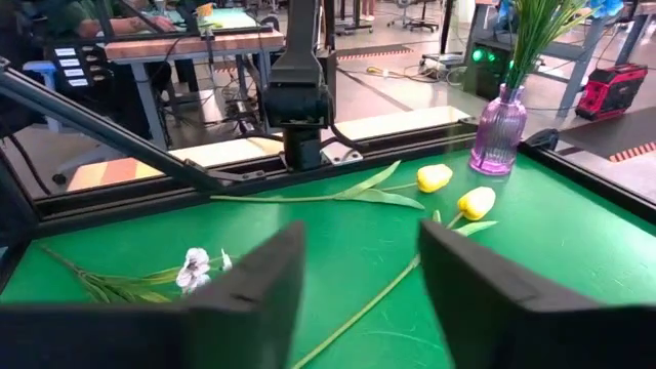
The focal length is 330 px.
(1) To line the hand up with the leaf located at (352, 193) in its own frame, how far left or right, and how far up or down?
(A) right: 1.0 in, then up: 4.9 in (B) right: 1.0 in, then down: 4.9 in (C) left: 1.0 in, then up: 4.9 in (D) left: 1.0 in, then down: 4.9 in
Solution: B
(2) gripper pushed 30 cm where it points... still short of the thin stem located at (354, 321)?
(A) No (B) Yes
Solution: A
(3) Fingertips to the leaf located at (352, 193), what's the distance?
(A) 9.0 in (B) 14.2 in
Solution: B
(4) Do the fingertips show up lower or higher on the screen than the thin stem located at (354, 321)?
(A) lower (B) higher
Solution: B
